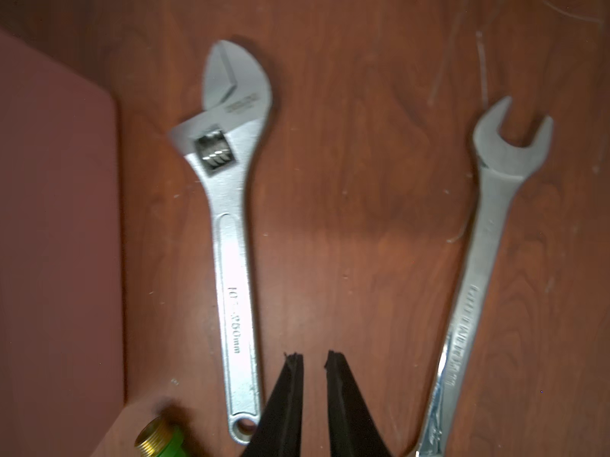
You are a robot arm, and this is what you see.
A straight line from the combination wrench near 478,276 to the spot at 554,77 would be 0.12 meters long.
Relative to the camera, the adjustable wrench near 231,257 sits at a depth of 0.16 meters.
Looking at the spot at 366,94 and the spot at 323,379, the camera sits closer to the spot at 366,94.
